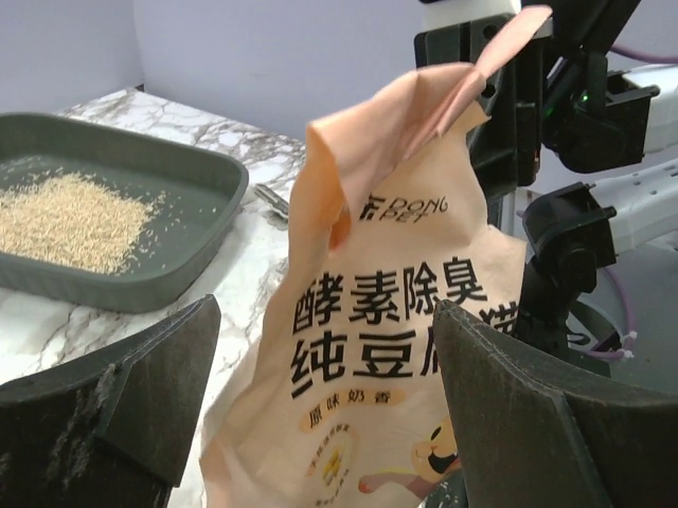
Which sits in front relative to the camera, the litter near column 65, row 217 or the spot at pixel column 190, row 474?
spot at pixel column 190, row 474

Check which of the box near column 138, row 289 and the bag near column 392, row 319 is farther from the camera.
box

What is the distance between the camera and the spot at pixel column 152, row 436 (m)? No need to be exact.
0.10

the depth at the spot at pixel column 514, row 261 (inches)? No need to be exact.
8

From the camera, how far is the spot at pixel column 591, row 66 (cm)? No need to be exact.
29

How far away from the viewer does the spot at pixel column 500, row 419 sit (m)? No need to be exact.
0.09

